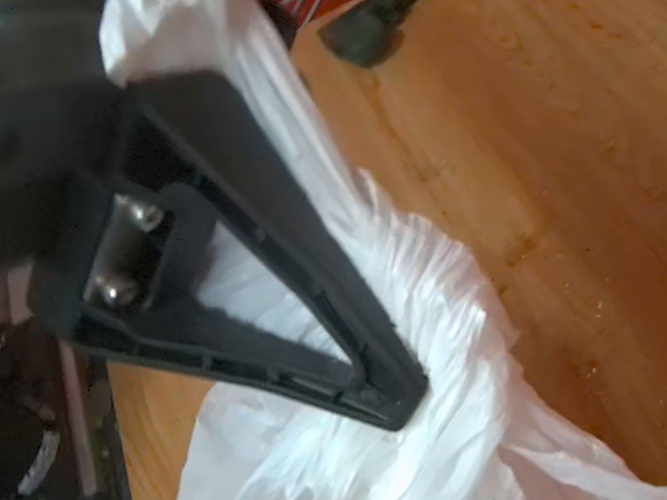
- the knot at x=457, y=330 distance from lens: 13.9 cm.
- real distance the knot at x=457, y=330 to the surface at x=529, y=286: 31.1 cm.
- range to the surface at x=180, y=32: 14.2 cm.
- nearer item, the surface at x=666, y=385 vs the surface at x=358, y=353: The surface at x=358, y=353.
